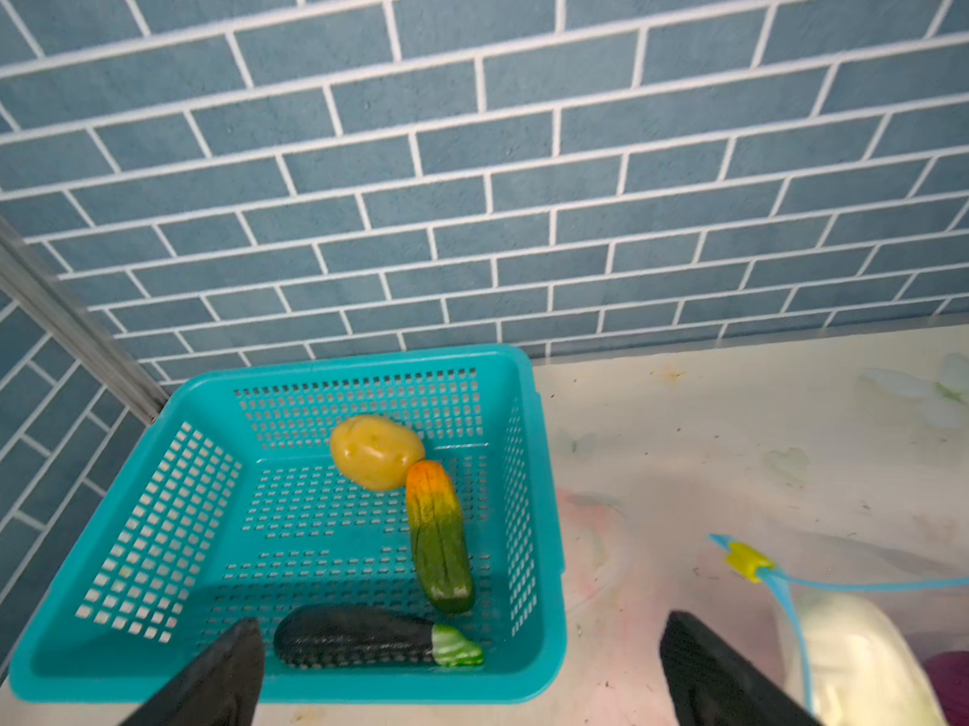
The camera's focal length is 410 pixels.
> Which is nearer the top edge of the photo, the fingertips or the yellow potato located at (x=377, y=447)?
the yellow potato located at (x=377, y=447)
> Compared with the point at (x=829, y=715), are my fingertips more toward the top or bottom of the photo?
top
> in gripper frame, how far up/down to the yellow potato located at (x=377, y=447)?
down 12.2 cm
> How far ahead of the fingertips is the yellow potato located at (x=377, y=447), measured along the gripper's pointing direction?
25.9 cm
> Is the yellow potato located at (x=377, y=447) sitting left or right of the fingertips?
left
